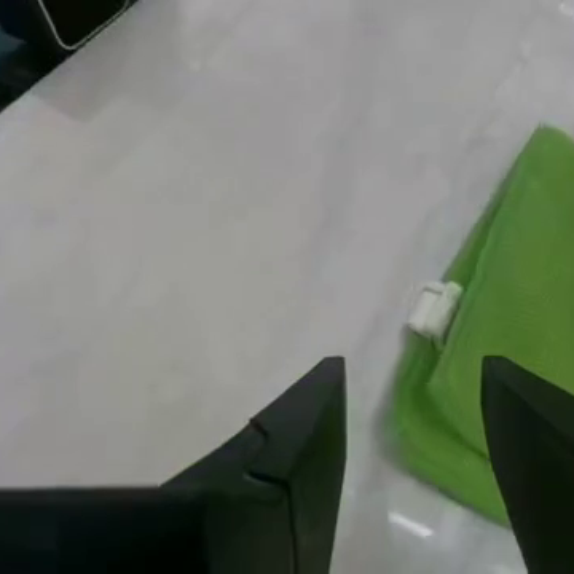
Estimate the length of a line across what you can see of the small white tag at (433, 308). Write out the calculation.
Real size ~ 1.5 cm
Edges: (415, 300), (453, 317)
Size in the image = sqrt((453 - 415)**2 + (317 - 300)**2) = 42 px
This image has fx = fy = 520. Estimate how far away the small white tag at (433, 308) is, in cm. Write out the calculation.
Distance = focal length * real size / size in the image = 520 * 1.5 / 42 = 18.6 cm
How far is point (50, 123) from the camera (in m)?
0.195
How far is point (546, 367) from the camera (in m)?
0.187
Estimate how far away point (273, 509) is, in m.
0.055
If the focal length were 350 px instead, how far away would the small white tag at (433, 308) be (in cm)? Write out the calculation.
Distance = focal length * real size / size in the image = 350 * 1.5 / 42 = 12.5 cm
